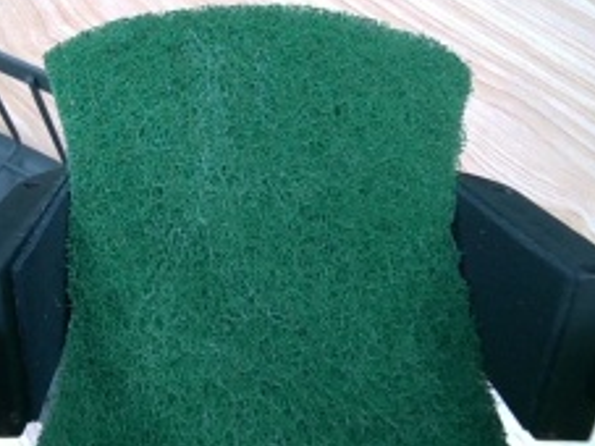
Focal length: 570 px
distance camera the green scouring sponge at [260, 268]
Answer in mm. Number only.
77
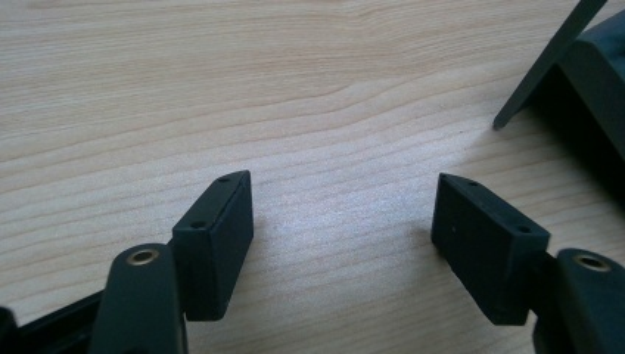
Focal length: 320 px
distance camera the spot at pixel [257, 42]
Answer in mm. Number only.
154
